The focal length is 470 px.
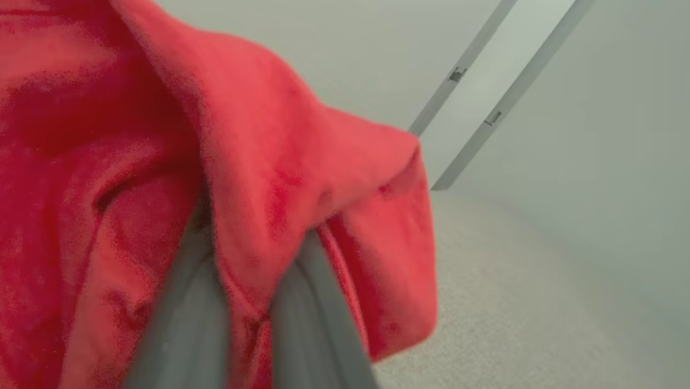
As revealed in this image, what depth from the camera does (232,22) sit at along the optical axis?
60.1 cm

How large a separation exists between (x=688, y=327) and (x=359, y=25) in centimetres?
70.2

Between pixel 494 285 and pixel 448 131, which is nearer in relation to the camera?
pixel 494 285

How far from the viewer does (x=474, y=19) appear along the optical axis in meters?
1.053

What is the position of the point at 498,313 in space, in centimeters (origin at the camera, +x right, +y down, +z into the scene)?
(14.1, 11.1, 48.7)

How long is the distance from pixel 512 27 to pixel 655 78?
330 millimetres

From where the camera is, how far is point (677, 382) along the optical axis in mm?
606

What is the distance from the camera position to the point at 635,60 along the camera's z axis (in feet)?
2.893

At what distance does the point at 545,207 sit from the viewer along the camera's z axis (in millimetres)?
989

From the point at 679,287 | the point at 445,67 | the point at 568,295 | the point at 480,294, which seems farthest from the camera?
the point at 445,67

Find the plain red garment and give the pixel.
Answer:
(49, 195)

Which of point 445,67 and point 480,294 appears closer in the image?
point 480,294

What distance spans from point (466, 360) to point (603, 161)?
676 millimetres

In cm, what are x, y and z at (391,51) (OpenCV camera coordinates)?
(9.2, -28.3, 92.0)

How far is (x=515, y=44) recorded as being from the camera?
1101mm

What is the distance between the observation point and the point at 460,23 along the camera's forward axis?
102.5cm

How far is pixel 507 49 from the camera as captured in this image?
3.650 feet

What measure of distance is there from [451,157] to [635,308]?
56.9 cm
